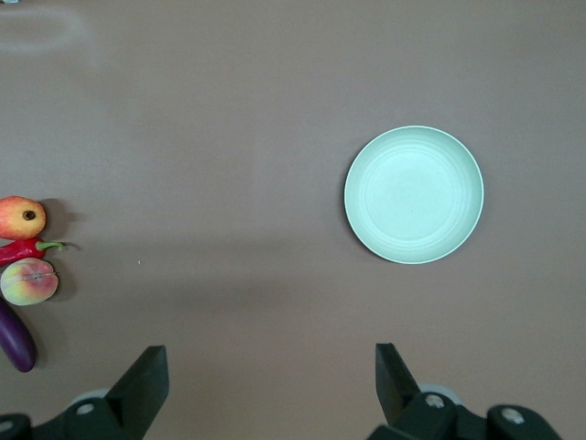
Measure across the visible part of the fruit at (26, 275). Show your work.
True span ≈ 7.6 cm
Opposite edges: (21, 259), (35, 302)
Apparent span = √((35 - 21)² + (302 - 259)²) = 45 px
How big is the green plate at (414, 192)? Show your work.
True span ≈ 22.5 cm
Opposite edges: (344, 194), (482, 194)
Apparent span = 482 - 344 = 138 px
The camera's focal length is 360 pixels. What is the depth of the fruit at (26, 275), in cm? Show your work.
Depth = focal length × true span / apparent span = 360 × 7.6 / 45 = 60.8 cm
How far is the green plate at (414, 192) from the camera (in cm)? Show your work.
Depth = focal length × true span / apparent span = 360 × 22.5 / 138 = 58.7 cm
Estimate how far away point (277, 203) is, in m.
0.612
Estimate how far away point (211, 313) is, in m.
0.632
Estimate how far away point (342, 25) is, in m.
0.586
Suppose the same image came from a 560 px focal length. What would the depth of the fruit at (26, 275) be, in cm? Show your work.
Depth = focal length × true span / apparent span = 560 × 7.6 / 45 = 94.6 cm
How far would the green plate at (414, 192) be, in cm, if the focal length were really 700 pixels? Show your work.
Depth = focal length × true span / apparent span = 700 × 22.5 / 138 = 114.1 cm
